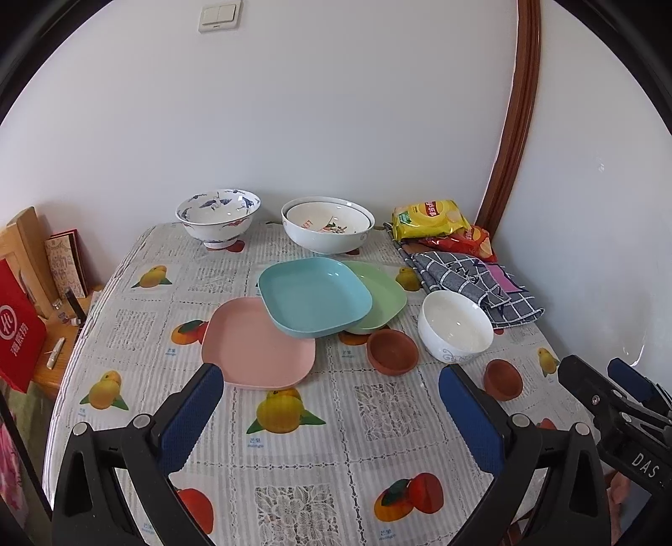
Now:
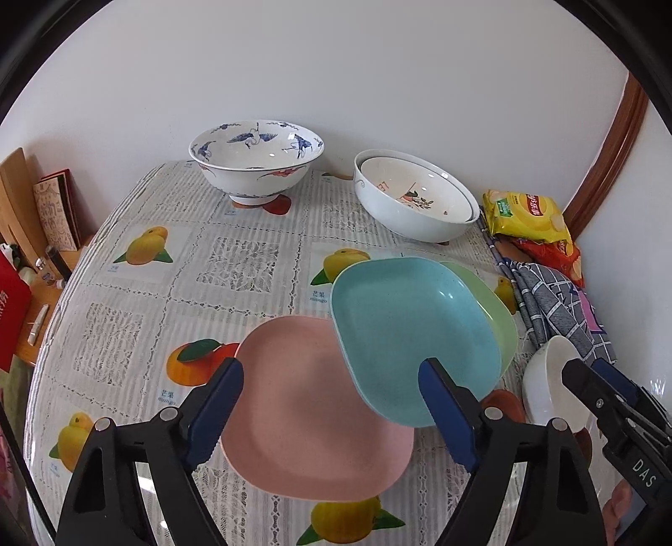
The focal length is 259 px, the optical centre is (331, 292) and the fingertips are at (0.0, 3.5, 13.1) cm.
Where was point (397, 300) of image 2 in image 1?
[301, 282]
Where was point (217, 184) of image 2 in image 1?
[195, 235]
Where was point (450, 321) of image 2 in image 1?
[336, 288]
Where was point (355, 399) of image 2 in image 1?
[280, 334]
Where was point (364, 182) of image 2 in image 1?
[286, 222]
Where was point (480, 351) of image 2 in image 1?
[358, 301]
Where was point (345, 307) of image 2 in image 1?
[269, 288]
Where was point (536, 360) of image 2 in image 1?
[422, 310]
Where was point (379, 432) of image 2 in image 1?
[296, 348]
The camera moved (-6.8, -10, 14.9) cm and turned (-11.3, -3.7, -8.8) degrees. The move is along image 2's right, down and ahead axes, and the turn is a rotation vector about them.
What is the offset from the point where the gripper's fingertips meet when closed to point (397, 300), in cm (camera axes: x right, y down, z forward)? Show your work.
Match in image 1: (301, 282)
Lens distortion: small
Without the rotation = (301, 282) rotated by (11.3, 3.7, 8.8) degrees = (323, 227)
Disparity in x = 323 - 397 = -74 px
Pixels from centre = 323 - 331 = -8 px
Depth = (focal length * move right - pixels from centre * move ahead) / disparity = (259 * (-6.8) - (-8) * 14.9) / (-74) = (-1761.2 - (-119.2)) / (-74) = -1642 / (-74) = 22.2 cm
Right of the camera = (x - centre x) * depth / focal length = (397 - 331) * 22.2 / 259 = 5.7 cm
Down from the camera = (y - centre y) * depth / focal length = (300 - 292) * 22.2 / 259 = 0.7 cm
From the fingertips = (right, down, depth) - fingertips = (5.7, 0.7, 22.2) - (0.0, 3.5, 13.1) = (5.7, -2.8, 9.1) cm
Between the fingers? no
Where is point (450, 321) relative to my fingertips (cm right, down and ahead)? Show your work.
Match in image 1: (336, 288)
Lens distortion: too large to triangulate
Depth: about 21.7 cm
Right of the camera: about 10.7 cm
Down from the camera: about 2.6 cm
From the fingertips = (right, down, depth) - fingertips = (10.7, 2.6, 21.7) - (0.0, 3.5, 13.1) = (10.7, -0.9, 8.6) cm
Between the fingers? no
